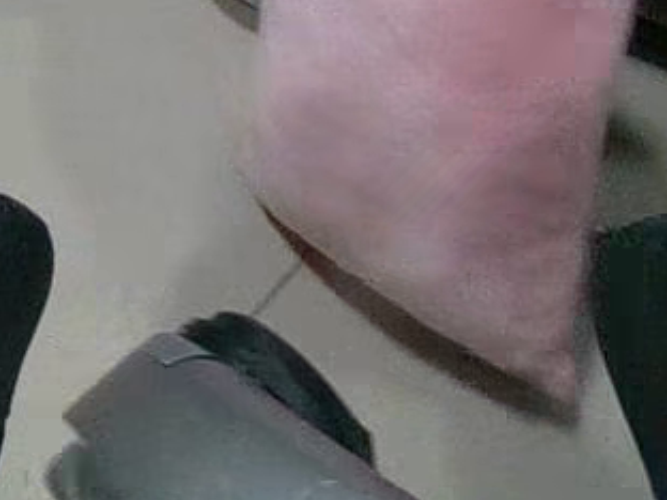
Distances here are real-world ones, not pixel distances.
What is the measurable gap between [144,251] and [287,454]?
452 mm

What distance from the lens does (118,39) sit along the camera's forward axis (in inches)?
28.84

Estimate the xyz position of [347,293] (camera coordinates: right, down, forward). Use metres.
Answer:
(0.009, 0.030, 0.612)

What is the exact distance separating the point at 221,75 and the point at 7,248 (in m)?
0.64

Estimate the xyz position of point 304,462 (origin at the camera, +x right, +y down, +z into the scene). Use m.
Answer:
(-0.007, 0.049, 0.208)

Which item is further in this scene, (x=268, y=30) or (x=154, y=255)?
(x=154, y=255)

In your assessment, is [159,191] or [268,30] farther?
[159,191]

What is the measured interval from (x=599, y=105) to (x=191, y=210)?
1.051 ft

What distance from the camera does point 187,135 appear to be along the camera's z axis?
681mm

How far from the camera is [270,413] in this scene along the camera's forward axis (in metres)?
0.23

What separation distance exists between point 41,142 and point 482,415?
402 millimetres

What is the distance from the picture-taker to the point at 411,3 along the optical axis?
1.402 feet

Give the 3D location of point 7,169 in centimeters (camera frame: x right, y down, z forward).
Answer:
(-26.5, -6.4, 68.5)

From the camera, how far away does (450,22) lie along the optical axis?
16.65 inches

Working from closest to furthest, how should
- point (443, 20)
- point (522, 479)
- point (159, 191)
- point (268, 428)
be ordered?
point (268, 428) < point (443, 20) < point (522, 479) < point (159, 191)

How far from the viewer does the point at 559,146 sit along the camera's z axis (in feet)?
1.48

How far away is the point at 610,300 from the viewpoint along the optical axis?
0.10 meters

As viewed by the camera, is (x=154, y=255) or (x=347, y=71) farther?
(x=154, y=255)

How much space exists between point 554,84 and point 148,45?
0.41 metres

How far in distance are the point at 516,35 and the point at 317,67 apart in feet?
0.38

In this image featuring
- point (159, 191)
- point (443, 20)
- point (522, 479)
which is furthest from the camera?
point (159, 191)

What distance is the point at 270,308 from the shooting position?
61.1 cm

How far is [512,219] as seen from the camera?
0.48 metres
